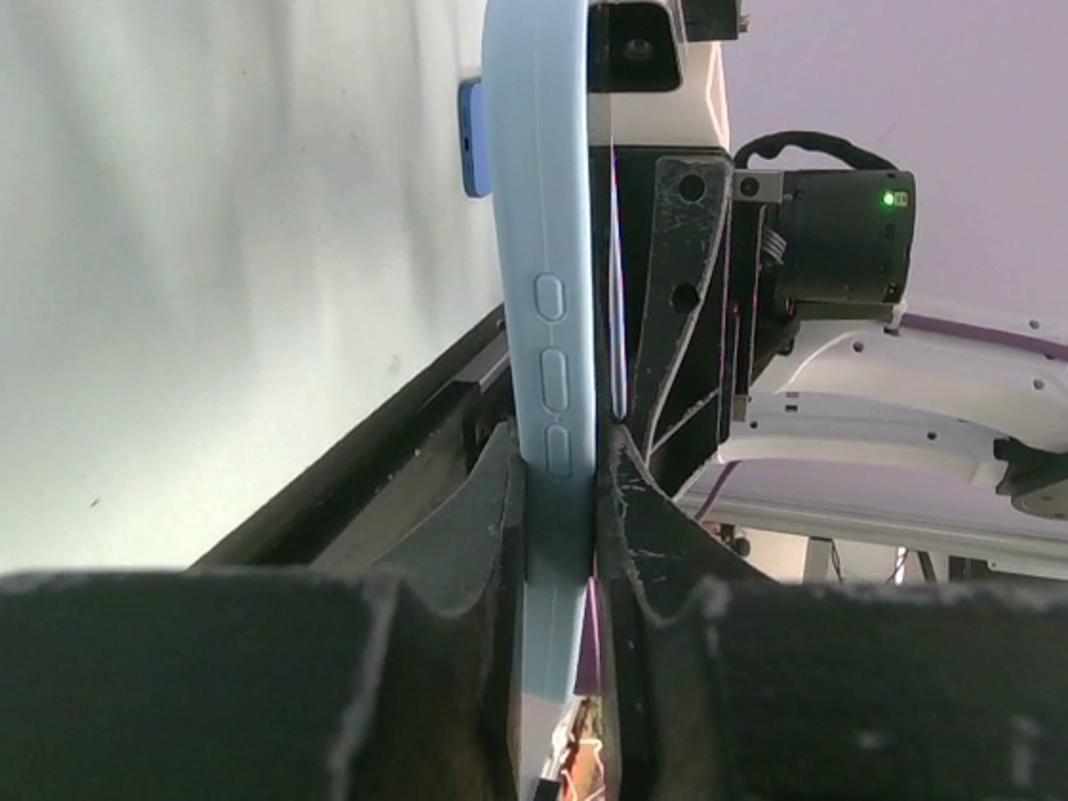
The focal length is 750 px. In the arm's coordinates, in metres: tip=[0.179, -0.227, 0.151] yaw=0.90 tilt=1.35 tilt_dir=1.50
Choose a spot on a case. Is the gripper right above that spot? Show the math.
Case: at (537, 193)
Spot straight below the gripper: (1, 380)
Error right in the picture: about -0.035 m, ignoring height (the point only appears right of the landing spot because of the viewpoint)
Error up in the picture: about 0.052 m
Picture right, in the arm's axes = (cos(yaw), sin(yaw)) = (cos(0.90), sin(0.90)) = (0.622, 0.783)
Picture up, in the arm's axes = (-sin(yaw), cos(yaw)) = (-0.783, 0.622)
Move = error right * picture right + error up * picture up = -0.035 * (0.622, 0.783) + 0.052 * (-0.783, 0.622) = (-0.062, 0.005) m
Goal = tip + move = (0.179, -0.227) + (-0.062, 0.005) = (0.117, -0.222) m
Length of the move = sqrt((-0.062)^2 + 0.005^2) = 0.062 m
Lined up (within 0.02 m)? 0.062 >= 0.02, so no
